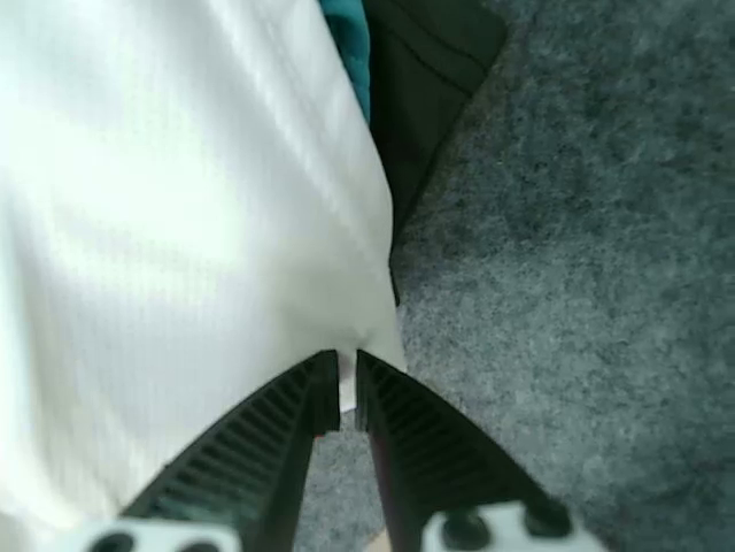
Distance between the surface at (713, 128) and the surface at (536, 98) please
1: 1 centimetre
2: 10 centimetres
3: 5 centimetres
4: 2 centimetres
3
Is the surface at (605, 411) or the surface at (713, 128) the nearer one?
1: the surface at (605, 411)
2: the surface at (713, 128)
2
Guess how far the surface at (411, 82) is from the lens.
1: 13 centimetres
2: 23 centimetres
1
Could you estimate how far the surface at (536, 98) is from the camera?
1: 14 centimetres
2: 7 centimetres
1
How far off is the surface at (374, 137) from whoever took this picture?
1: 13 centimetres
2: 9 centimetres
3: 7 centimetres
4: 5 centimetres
1
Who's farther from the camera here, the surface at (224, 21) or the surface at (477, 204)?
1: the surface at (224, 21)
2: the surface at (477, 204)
2
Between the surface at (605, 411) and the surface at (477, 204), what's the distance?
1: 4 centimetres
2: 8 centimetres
2
